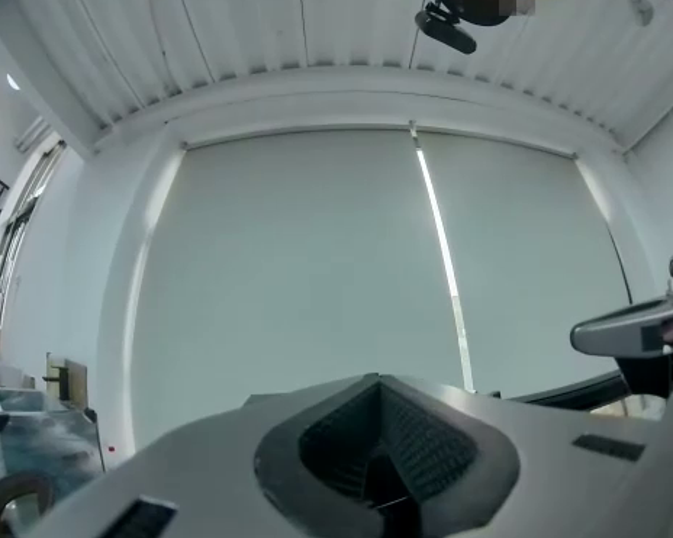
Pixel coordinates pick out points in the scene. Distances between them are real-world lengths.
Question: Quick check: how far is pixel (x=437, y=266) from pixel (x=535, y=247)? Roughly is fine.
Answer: About 72 centimetres.

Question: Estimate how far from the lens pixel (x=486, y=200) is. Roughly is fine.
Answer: About 113 centimetres.

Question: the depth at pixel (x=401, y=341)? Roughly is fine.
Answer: About 94 centimetres.

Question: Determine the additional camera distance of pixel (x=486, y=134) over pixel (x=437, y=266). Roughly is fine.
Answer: About 25 centimetres.

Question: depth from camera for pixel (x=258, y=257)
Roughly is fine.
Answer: About 114 centimetres.

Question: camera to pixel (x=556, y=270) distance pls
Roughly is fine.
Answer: About 95 centimetres.

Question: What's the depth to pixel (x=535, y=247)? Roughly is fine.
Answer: About 100 centimetres.

